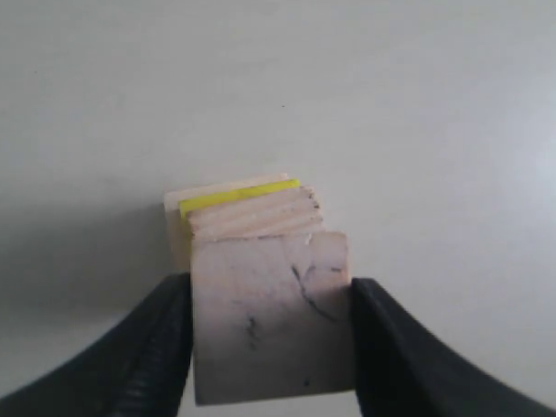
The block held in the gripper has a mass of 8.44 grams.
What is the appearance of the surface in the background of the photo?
The surface is plain and pale grey.
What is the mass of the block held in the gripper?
The block held in the gripper has a mass of 8.44 grams.
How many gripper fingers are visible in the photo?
Two gripper fingers are visible.
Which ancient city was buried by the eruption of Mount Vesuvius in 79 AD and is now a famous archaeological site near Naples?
The city was Pompeii.
From the camera, how far is the smallest cube located at (272,325)?
approximately 10.8 cm
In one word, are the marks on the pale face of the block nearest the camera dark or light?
Dark
